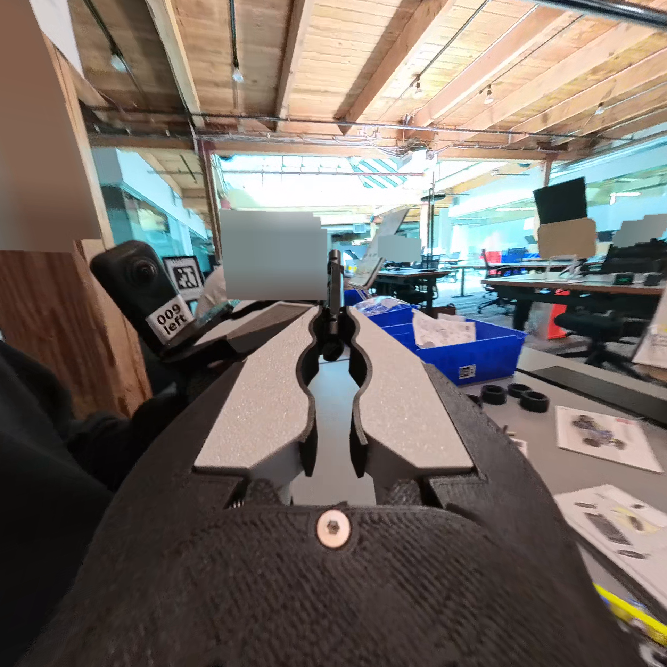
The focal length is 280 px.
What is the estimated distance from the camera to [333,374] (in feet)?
2.398

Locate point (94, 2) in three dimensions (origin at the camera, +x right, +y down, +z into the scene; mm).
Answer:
(-2191, -3039, 2567)

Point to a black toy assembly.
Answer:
(335, 285)

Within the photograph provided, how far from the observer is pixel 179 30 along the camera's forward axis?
2.927 meters

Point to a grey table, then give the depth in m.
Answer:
[541,426], 0.468 m

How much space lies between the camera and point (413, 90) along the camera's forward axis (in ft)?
13.924

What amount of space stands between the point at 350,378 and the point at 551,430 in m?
0.397

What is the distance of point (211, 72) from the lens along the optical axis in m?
3.580

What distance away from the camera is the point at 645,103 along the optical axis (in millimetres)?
4711

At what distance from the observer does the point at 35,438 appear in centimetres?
22.4

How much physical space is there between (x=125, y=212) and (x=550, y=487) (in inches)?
232.01

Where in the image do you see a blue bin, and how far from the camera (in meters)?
(480, 352), 0.609 meters

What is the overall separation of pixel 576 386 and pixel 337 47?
14.611 feet

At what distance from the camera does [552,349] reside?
263.8cm

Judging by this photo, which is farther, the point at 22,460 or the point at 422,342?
the point at 422,342

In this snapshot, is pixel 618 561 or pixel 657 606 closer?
pixel 657 606

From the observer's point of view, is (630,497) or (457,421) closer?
(457,421)

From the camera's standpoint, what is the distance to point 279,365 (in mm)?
92

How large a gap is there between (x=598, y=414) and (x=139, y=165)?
21.388 feet

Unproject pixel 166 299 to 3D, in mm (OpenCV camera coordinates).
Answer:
(-144, -30, 241)
